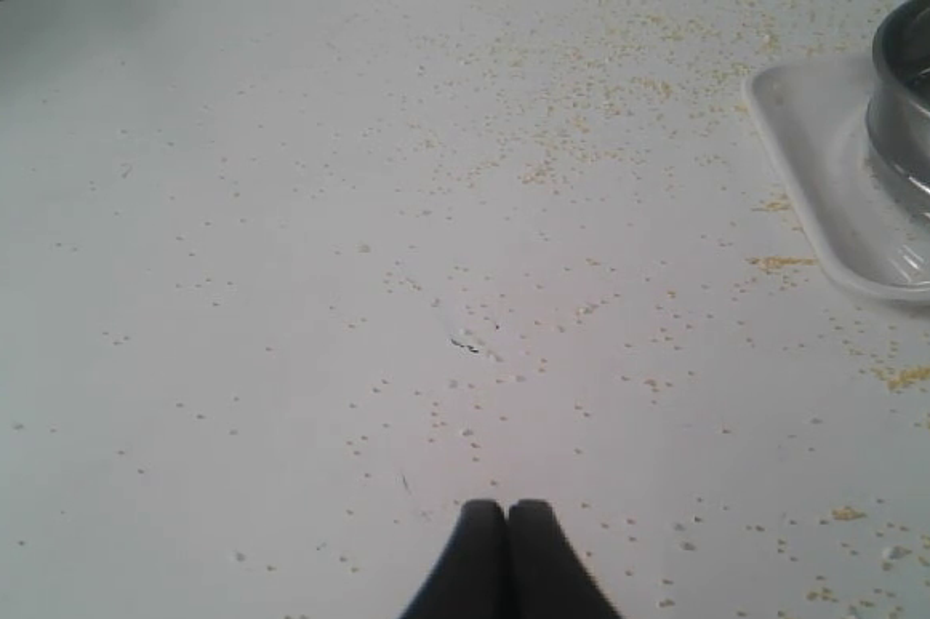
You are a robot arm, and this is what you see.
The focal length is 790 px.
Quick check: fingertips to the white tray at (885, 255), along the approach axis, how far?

Roughly 8.9 in ahead of the tips.

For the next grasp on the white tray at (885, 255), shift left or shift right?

My answer: right.

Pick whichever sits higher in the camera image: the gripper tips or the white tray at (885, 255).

In the camera image, the white tray at (885, 255) appears higher than the gripper tips.

